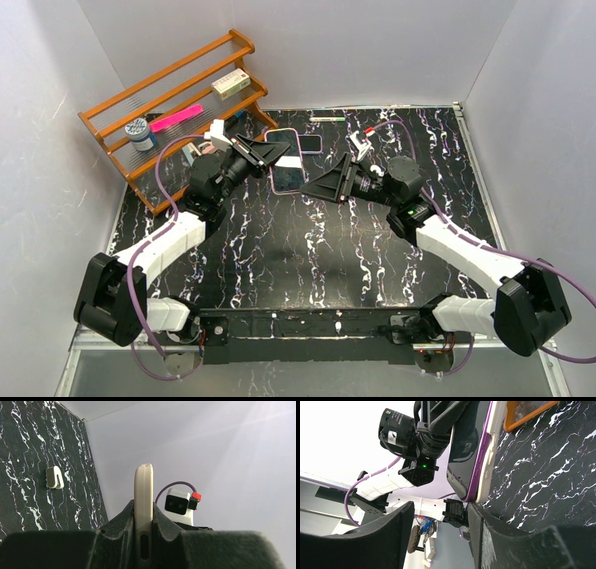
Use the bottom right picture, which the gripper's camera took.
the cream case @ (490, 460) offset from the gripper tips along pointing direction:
0.011 meters.
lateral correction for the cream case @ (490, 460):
Right.
